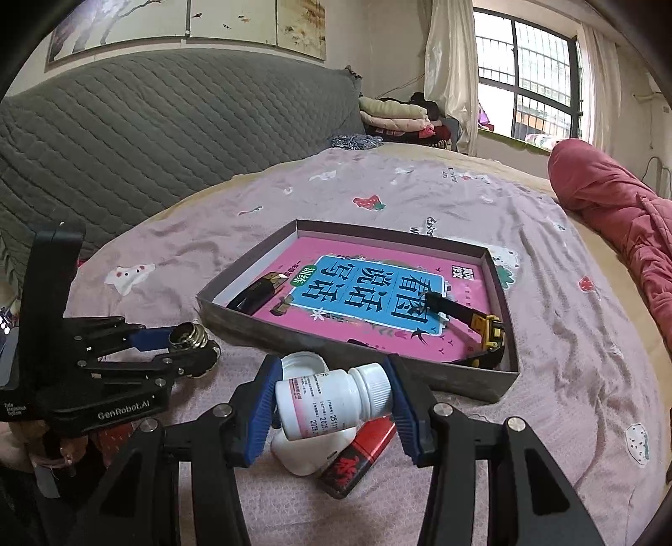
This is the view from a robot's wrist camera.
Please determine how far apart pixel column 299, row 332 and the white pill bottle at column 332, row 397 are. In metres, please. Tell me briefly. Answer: roughly 0.108 meters
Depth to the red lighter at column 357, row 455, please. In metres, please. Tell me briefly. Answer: 0.152 meters or so.
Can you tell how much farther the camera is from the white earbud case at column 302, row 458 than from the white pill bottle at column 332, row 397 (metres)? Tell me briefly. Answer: Roughly 0.049 meters.
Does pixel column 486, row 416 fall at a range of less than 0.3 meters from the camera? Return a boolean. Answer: True
